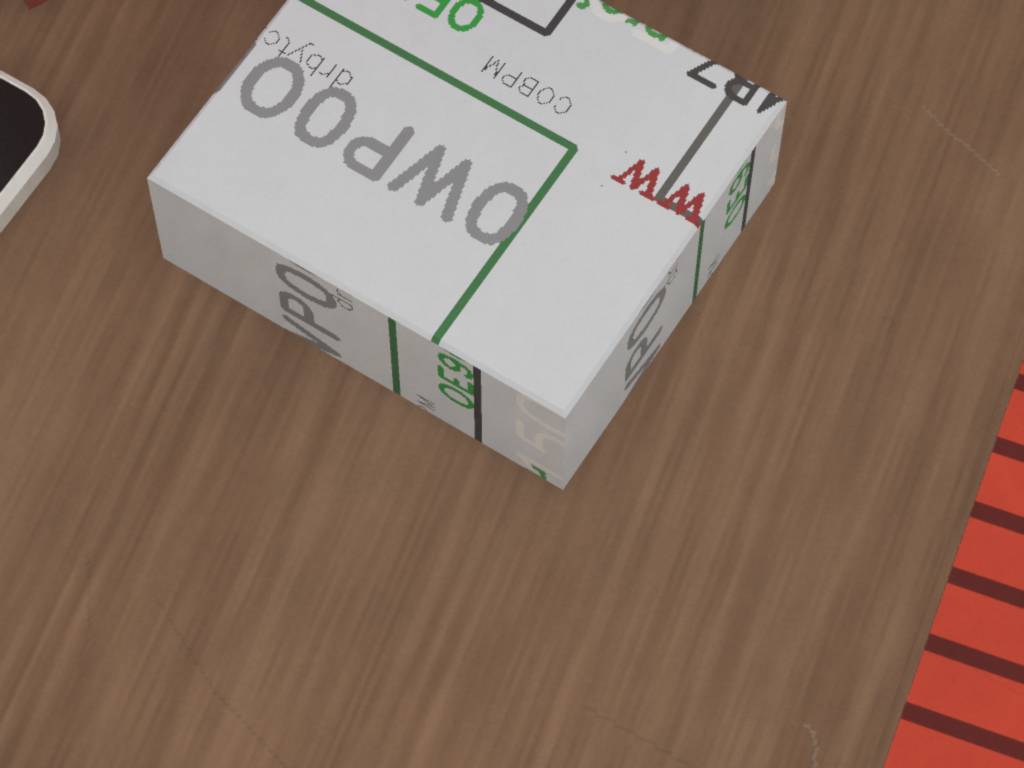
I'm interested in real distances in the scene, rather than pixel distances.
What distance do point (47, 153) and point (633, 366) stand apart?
0.12 m

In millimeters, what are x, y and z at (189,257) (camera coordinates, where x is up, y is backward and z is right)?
(23, -584, -58)

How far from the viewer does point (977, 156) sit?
60.2 centimetres

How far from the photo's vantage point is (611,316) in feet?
1.81

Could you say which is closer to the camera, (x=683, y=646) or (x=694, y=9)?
(x=683, y=646)

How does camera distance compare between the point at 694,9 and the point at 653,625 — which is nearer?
the point at 653,625

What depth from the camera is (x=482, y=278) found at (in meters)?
0.56

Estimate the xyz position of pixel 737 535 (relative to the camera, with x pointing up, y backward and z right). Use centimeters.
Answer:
(-2.7, -56.8, 4.0)

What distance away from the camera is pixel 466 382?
1.825 ft

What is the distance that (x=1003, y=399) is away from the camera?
581 mm

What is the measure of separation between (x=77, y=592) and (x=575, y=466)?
0.09 metres

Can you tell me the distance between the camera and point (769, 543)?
56.7cm

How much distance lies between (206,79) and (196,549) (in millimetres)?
96

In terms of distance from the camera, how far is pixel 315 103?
0.57 meters

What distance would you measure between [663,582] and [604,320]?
4.9cm

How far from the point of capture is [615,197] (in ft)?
1.84
